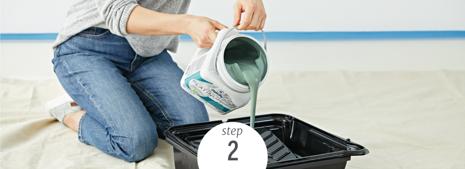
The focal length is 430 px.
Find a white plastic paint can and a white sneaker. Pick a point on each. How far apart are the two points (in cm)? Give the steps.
White plastic paint can: at (217, 74), depth: about 104.2 cm
White sneaker: at (62, 107), depth: about 148.0 cm
Difference in the image plane: about 56.1 cm
Depth difference = 148.0 - 104.2 = 43.8 cm
Straight-line distance = sqrt(difference in the image plane^2 + depth difference^2) = sqrt(56.1^2 + 43.8^2) = 71.2 cm
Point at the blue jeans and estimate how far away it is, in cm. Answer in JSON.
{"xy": [123, 94], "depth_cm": 127.4}
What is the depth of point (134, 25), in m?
1.163
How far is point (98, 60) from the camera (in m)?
1.321
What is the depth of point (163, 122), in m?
1.436
